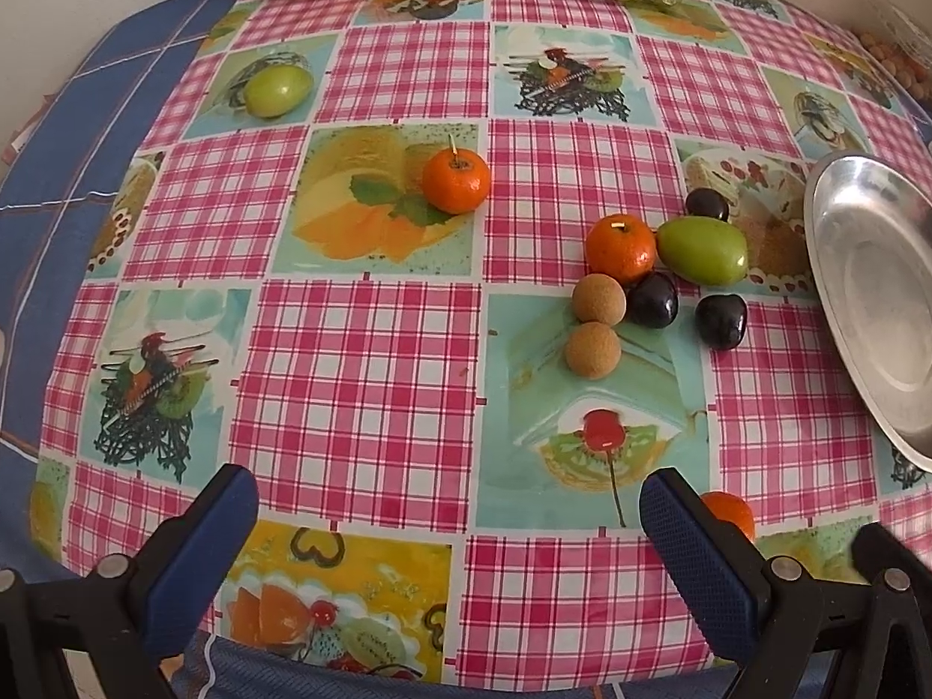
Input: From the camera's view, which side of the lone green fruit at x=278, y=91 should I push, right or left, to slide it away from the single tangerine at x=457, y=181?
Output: right
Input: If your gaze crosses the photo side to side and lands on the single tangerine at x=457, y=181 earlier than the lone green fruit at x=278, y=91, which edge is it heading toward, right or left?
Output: left
